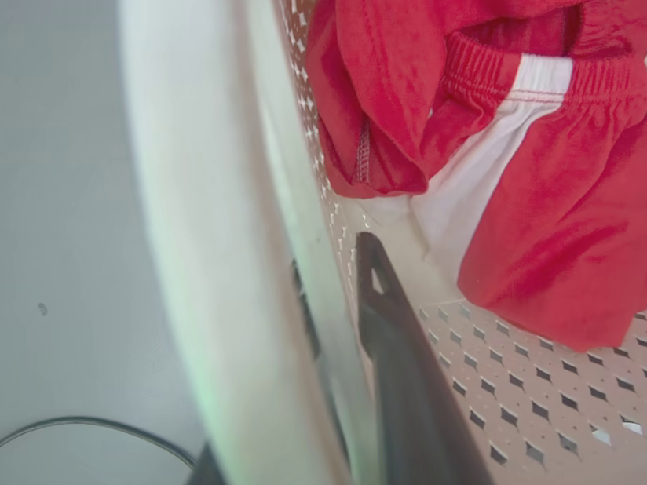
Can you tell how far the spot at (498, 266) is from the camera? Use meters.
It's roughly 0.188m from the lens.

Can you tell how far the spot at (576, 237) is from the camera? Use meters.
It's roughly 0.183m from the lens.

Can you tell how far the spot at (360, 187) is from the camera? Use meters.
It's roughly 0.182m from the lens.

